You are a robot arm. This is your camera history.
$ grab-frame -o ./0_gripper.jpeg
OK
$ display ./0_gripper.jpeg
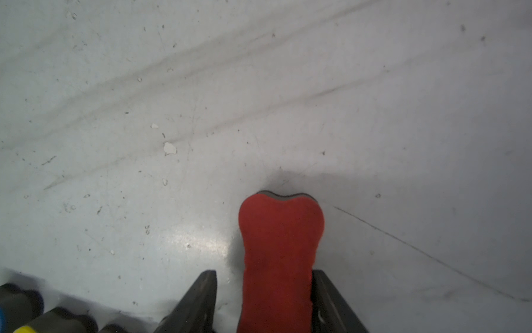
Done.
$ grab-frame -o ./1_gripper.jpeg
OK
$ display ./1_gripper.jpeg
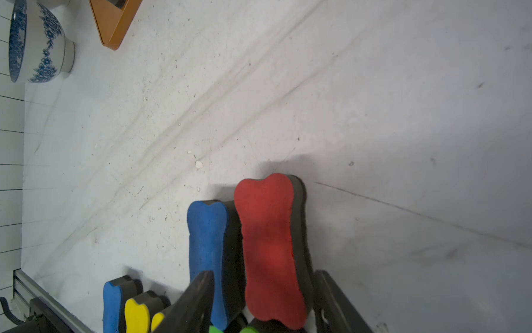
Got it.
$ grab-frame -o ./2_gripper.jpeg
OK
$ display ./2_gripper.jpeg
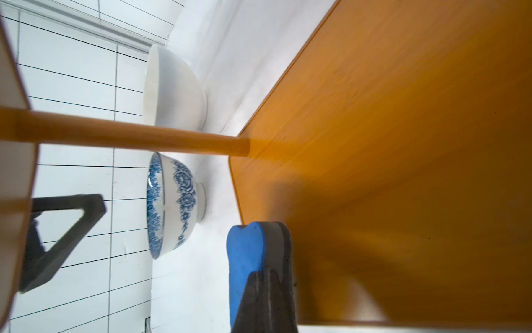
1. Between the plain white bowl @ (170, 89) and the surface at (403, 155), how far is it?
21.9 centimeters
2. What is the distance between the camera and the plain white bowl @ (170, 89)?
21.3 centimeters
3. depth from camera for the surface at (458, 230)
6.9 centimeters
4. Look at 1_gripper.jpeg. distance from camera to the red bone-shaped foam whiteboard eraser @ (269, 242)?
10.4 centimeters
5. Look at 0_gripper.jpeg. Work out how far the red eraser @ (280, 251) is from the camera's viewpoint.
8.1 centimeters
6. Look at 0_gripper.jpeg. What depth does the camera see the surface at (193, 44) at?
11.1 centimeters
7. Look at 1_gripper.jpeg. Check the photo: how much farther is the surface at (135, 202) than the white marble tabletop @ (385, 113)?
11.0 centimeters
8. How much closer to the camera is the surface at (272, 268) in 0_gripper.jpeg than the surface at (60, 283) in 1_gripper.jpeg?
22.9 centimeters
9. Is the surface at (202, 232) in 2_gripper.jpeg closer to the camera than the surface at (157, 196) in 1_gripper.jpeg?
no
